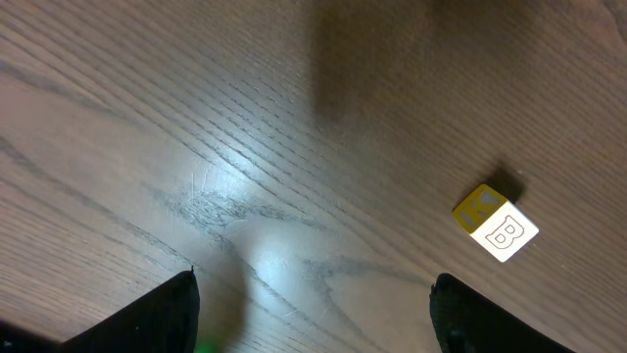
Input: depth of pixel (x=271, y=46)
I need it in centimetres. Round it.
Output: 18 centimetres or so.
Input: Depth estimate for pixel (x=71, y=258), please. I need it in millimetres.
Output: That's 228 millimetres.
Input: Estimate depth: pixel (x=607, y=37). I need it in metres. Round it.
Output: Looks like 0.18 metres.
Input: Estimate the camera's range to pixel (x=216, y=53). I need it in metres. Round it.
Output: Close to 0.18 metres.
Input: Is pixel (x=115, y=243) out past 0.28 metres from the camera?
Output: no
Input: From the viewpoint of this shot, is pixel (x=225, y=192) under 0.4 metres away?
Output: yes
